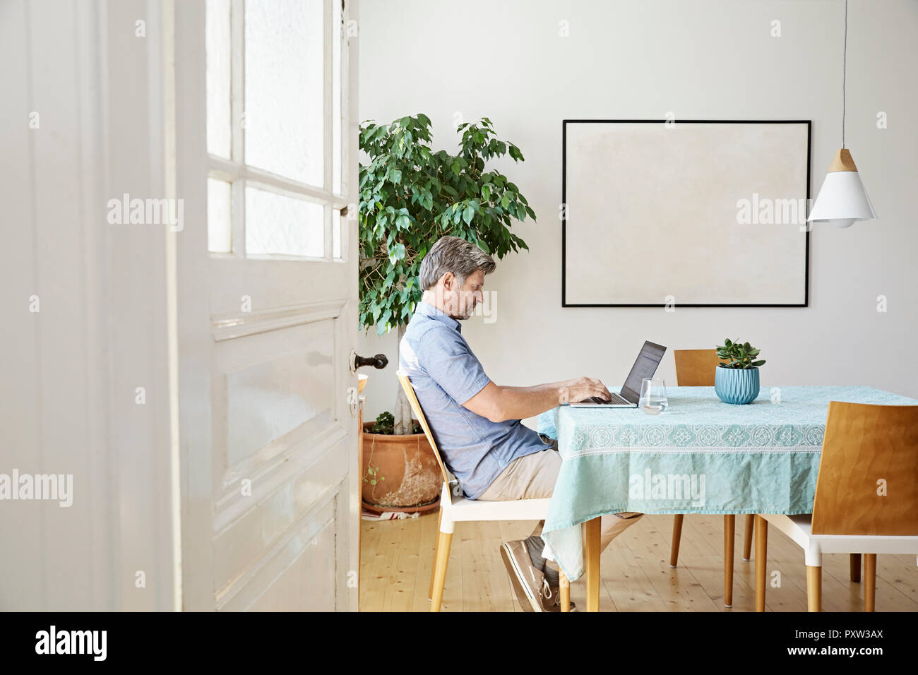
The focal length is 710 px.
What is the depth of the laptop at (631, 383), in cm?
256.6
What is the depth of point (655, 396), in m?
2.281
